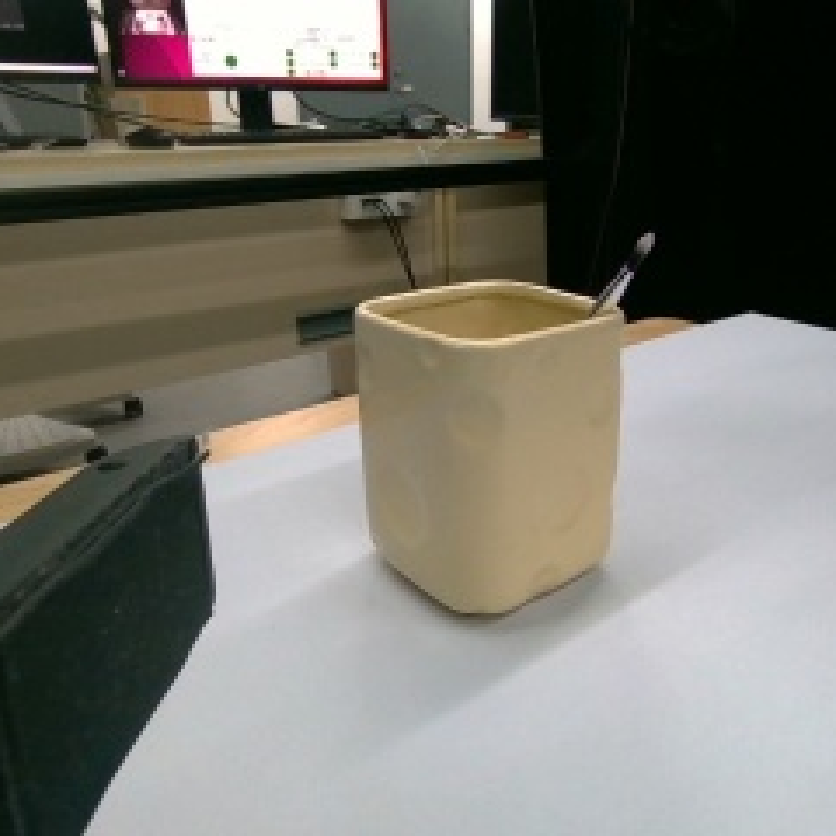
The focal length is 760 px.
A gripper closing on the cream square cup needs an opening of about 3.8 in.
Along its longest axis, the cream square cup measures 5.4 in.
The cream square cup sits 9.4 in from the camera.
